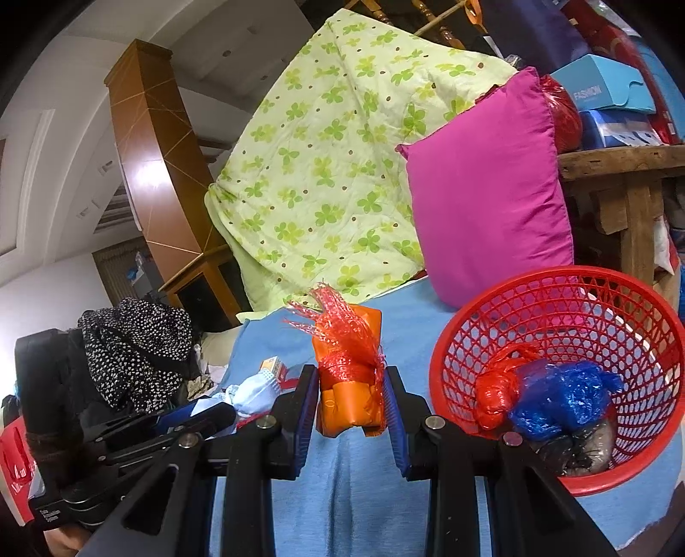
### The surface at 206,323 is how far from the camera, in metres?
1.258

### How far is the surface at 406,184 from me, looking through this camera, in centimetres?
83.6

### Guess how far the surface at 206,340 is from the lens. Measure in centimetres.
109.9

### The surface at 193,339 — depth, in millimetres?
1015

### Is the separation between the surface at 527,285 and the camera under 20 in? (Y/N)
Y

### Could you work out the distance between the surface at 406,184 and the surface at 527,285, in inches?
27.9

